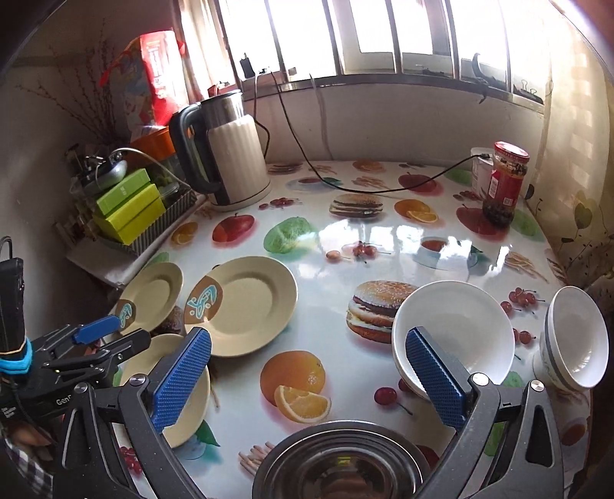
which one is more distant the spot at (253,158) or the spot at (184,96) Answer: the spot at (184,96)
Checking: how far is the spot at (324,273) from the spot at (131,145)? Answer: 63.4 centimeters
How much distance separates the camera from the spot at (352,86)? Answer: 42.9 centimeters
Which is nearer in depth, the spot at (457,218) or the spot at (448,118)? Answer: the spot at (457,218)
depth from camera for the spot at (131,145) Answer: 46.4 centimeters
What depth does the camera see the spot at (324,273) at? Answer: 30.1 centimeters
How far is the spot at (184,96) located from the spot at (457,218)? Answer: 75.7 centimeters
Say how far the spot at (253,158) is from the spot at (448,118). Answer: 44.7 centimeters
